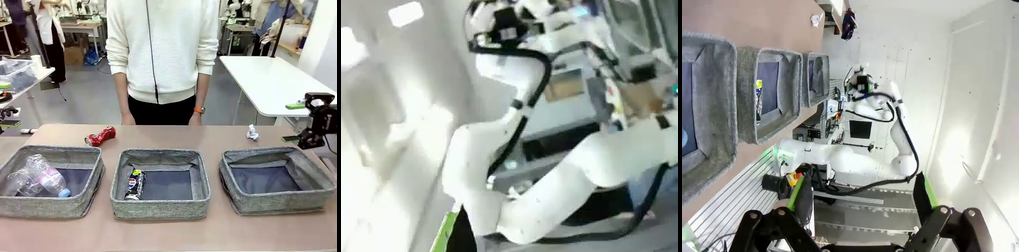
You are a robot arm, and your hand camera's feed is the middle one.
The point at column 498, row 69 appears at a camera distance of 0.90 m.
Ranking the point at column 672, row 125 and the point at column 359, row 139 by depth, the farther comes out as the point at column 359, row 139.
Looking at the point at column 374, row 196 and the point at column 430, row 2, what sits nearer the lens is the point at column 374, row 196.
The camera is separated from the point at column 433, row 214 by 4.09 m.
